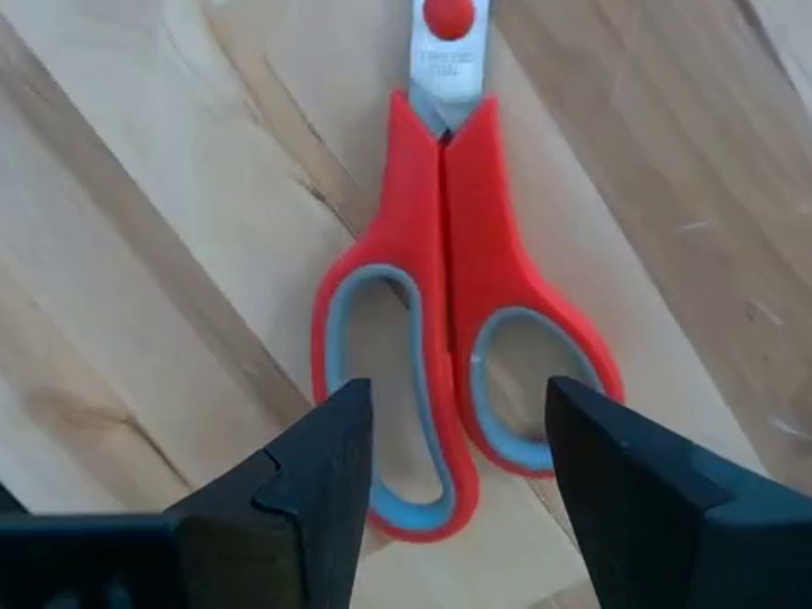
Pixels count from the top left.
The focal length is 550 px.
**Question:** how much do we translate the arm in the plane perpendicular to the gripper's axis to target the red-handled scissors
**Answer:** left by 5 millimeters, up by 24 millimeters

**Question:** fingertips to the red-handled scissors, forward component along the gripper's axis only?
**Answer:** 26 millimeters

